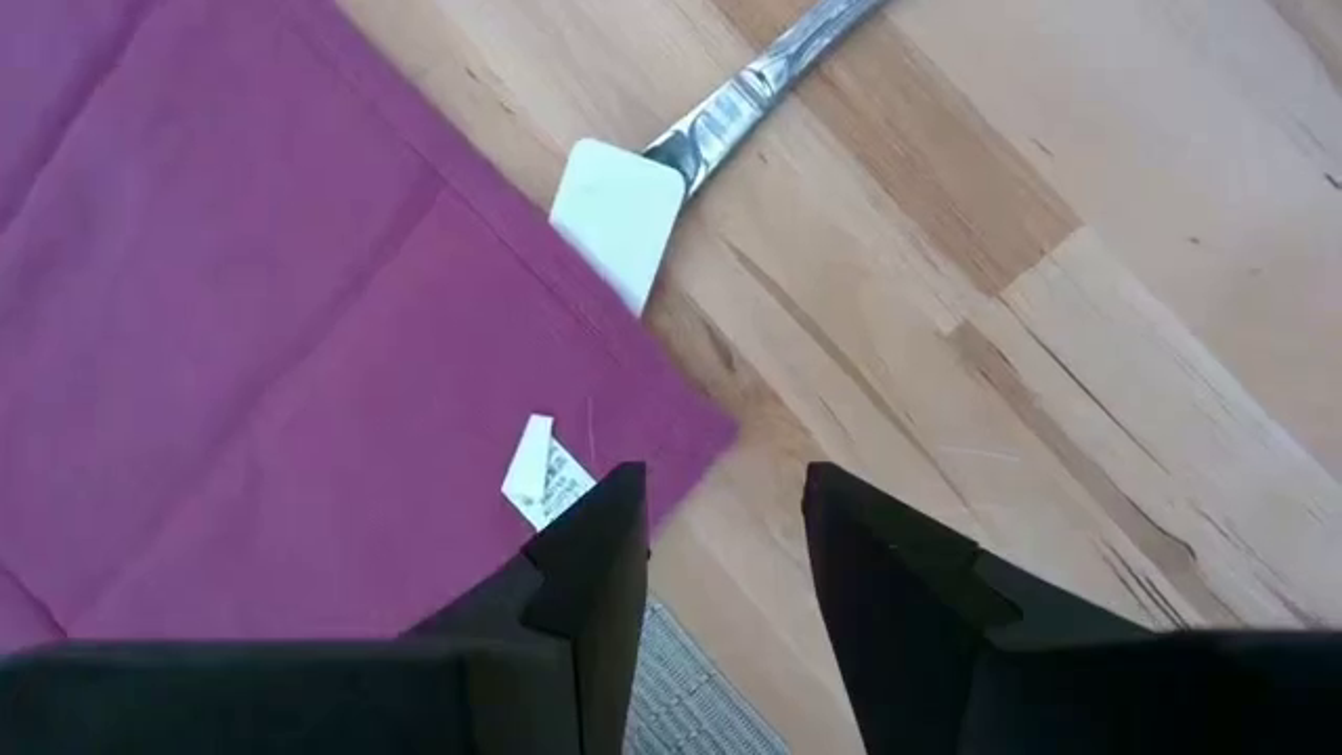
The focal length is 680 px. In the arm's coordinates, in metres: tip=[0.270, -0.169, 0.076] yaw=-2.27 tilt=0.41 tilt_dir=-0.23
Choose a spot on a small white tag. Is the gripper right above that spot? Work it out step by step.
Small white tag: pixel (542, 460)
Going straight down, the gripper lands at: (762, 446)
Gap right in the picture ≈ -0.066 m
Gap up in the picture ≈ -0.006 m
Picture right, in the arm's axes = (cos(yaw), sin(yaw)) = (cos(-2.27), sin(-2.27)) = (-0.644, -0.765)
Picture up, in the arm's axes = (-sin(yaw), cos(yaw)) = (0.765, -0.644)
Move = gap right · picture right + gap up · picture up = -0.066 · (-0.644, -0.765) + (-0.006) · (0.765, -0.644) = (0.038, 0.054) m
Target = tip + move = (0.270, -0.169) + (0.038, 0.054) = (0.308, -0.115) m
Length of the move = √(0.038² + 0.054²) = 0.066 m
Lined up (within 0.02 m)? 0.066 ≥ 0.02, so no
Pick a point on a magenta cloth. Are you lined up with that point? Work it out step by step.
Magenta cloth: pixel (305, 311)
Going straight down, the gripper lands at: (762, 446)
Gap right in the picture ≈ -0.145 m
Gap up in the picture ≈ 0.040 m
Picture right, in the arm's axes = (cos(yaw), sin(yaw)) = (cos(-2.27), sin(-2.27)) = (-0.644, -0.765)
Picture up, in the arm's axes = (-sin(yaw), cos(yaw)) = (0.765, -0.644)
Move = gap right · picture right + gap up · picture up = -0.145 · (-0.644, -0.765) + 0.040 · (0.765, -0.644) = (0.124, 0.085) m
Target = tip + move = (0.270, -0.169) + (0.124, 0.085) = (0.394, -0.084) m
Length of the move = √(0.124² + 0.085²) = 0.150 m
Lined up (within 0.02 m)? 0.150 ≥ 0.02, so no
